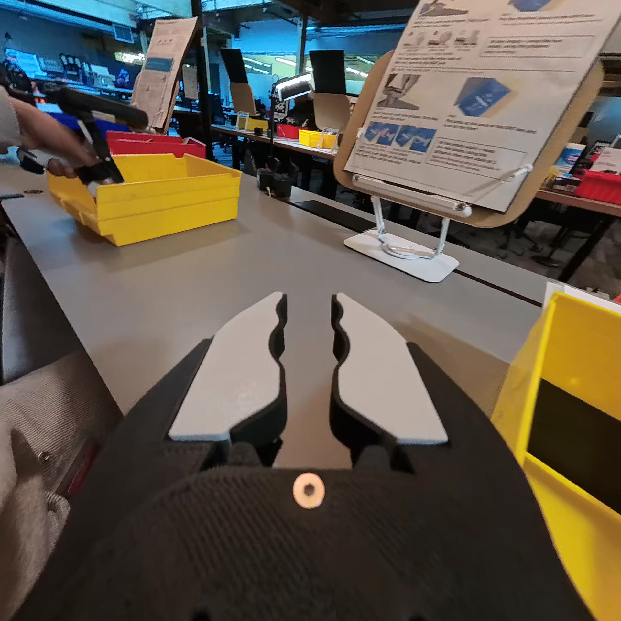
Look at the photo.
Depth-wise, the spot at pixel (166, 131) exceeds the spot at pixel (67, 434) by 0.797 m.
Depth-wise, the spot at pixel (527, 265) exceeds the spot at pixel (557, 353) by 2.310 m.
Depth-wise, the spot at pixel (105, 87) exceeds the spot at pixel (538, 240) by 1.261 m.
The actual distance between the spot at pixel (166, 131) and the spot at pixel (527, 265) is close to 3.179 m.
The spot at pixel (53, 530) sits 0.222 m from the camera.
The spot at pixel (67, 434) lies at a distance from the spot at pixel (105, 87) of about 6.812 m.
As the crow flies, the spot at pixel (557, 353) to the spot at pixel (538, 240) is 4.126 m.
